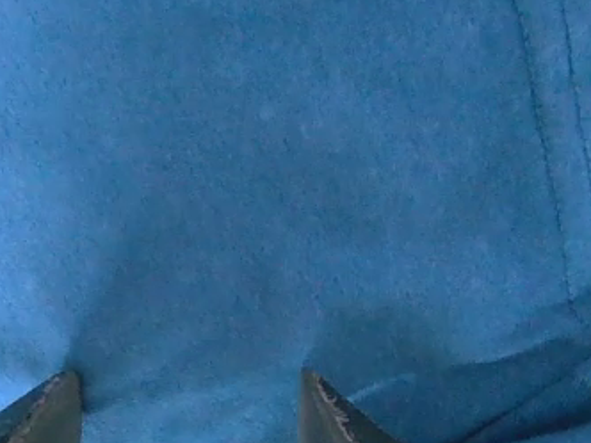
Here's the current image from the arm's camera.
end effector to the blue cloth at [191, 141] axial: 1.7 cm.
